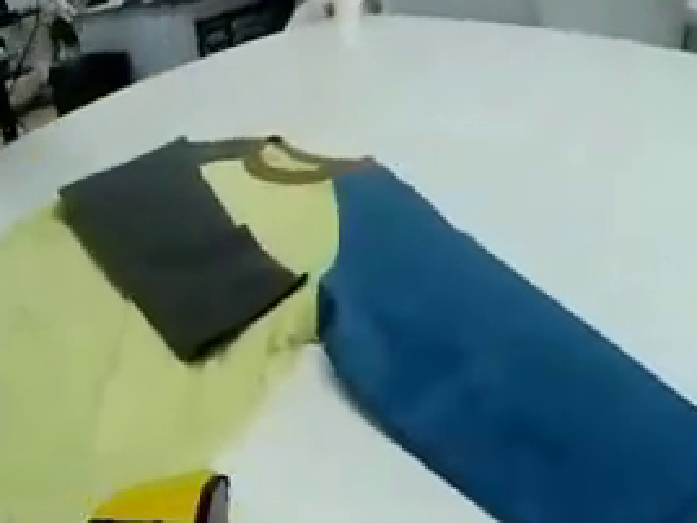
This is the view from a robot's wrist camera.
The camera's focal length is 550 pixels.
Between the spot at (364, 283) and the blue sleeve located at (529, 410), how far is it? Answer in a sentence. A string stretched from the blue sleeve located at (529, 410) to the spot at (364, 283) would measure 13.1 cm.
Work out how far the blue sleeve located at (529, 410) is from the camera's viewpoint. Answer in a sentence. The range from the camera to the blue sleeve located at (529, 410) is 23.6 cm.
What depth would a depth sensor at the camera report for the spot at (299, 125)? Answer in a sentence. Seen from the camera, the spot at (299, 125) lies at a depth of 58.3 cm.
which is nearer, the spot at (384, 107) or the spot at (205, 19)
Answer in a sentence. Comparing the spot at (384, 107) with the spot at (205, 19), the nearer to the camera is the spot at (384, 107).
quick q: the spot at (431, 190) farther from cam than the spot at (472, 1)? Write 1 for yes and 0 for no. 0
